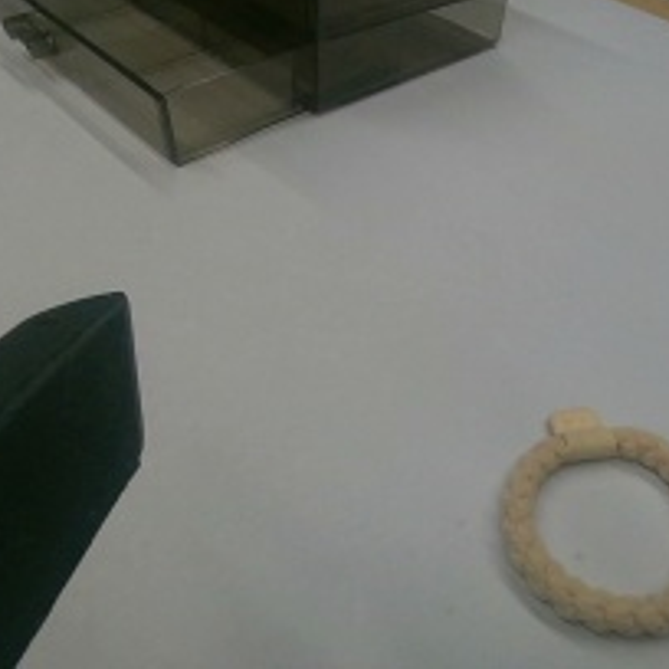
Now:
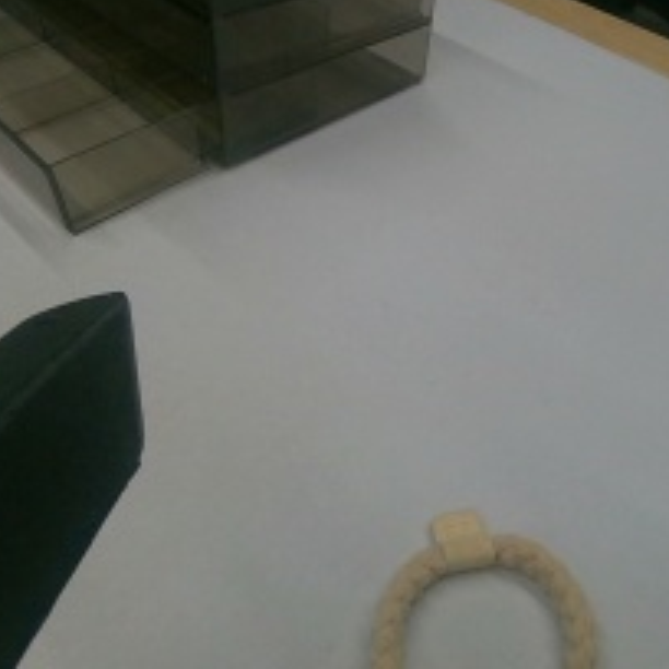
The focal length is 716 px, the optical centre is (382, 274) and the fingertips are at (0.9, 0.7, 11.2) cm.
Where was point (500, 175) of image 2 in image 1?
[582, 127]
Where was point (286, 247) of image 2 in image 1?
[382, 183]
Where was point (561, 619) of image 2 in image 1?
out of view
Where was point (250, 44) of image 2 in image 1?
out of view
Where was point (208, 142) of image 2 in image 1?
[299, 88]
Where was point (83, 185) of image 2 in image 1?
[184, 123]
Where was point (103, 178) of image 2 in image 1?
[201, 119]
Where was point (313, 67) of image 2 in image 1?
[403, 18]
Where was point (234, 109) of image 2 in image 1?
[328, 55]
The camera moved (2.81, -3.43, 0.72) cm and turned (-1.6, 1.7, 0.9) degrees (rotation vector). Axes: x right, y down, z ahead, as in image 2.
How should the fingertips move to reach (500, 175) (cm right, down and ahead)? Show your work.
Same point in image 1: (582, 127)
Lens distortion: small
Corrected for the turn = (582, 127) rotated by (1.6, -1.7, -0.9) degrees = (558, 104)
Disparity in y = 104 - 175 = -71 px
Pixels from centre = 104 - 274 = -170 px
Depth = (focal length × move down - pixels from centre × move ahead) / disparity = (716 × (-3.43) - (-170) × 0.72) / (-71) = (-2455.88 - (-122.4)) / (-71) = -2333.48 / (-71) = 32.9 cm
Right of the camera = (x - centre x) × depth / focal length = (500 - 382) × 32.9 / 716 = 5.4 cm
Down from the camera = (y - centre y) × depth / focal length = (175 - 274) × 32.9 / 716 = -4.5 cm
Offset = (right, down, depth) - fingertips = (5.4, -4.5, 32.9) - (0.9, 0.7, 11.2) = (4.5, -5.2, 21.7) cm
Between the fingers? no
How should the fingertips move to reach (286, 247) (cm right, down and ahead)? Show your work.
Same point in image 1: (382, 183)
Lens distortion: small
Corrected for the turn = (382, 183) rotated by (1.6, -1.7, -0.9) degrees = (359, 163)
Disparity in y = 163 - 247 = -84 px
Pixels from centre = 163 - 274 = -111 px
Depth = (focal length × move down - pixels from centre × move ahead) / disparity = (716 × (-3.43) - (-111) × 0.72) / (-84) = (-2455.88 - (-79.92)) / (-84) = -2375.96 / (-84) = 28.3 cm
Right of the camera = (x - centre x) × depth / focal length = (286 - 382) × 28.3 / 716 = -3.8 cm
Down from the camera = (y - centre y) × depth / focal length = (247 - 274) × 28.3 / 716 = -1.1 cm
Offset = (right, down, depth) - fingertips = (-3.8, -1.1, 28.3) - (0.9, 0.7, 11.2) = (-4.7, -1.8, 17.1) cm
Between the fingers? no
